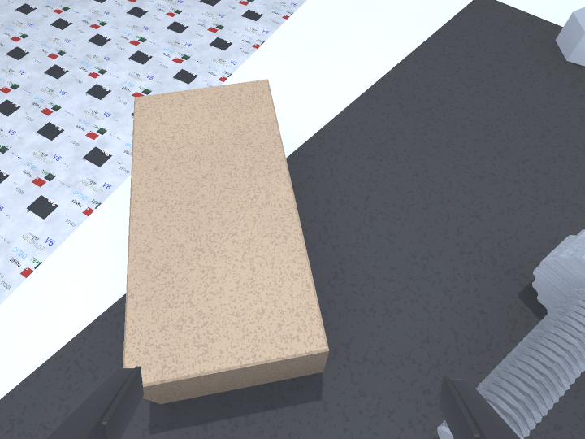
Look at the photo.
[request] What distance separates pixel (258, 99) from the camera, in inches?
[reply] 7.3 inches
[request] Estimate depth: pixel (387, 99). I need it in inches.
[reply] 9.5 inches
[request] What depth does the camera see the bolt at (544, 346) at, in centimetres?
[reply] 13.3 centimetres
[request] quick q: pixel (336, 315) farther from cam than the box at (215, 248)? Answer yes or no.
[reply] yes
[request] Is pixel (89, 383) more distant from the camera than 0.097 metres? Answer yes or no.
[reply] yes
